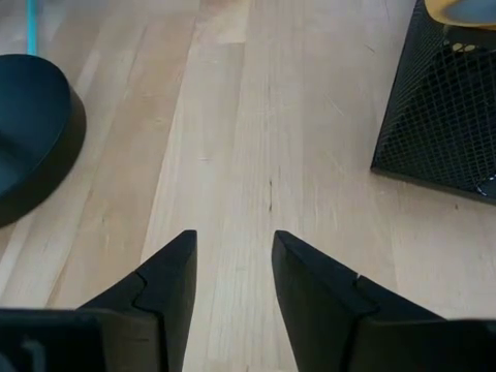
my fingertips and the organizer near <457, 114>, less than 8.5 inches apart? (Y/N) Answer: Y
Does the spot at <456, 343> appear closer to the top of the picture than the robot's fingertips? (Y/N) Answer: N
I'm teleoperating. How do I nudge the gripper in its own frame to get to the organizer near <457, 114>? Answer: 4.0 inches right, then 1.4 inches up, then 2.1 inches forward
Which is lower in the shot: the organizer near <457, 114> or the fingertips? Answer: the fingertips
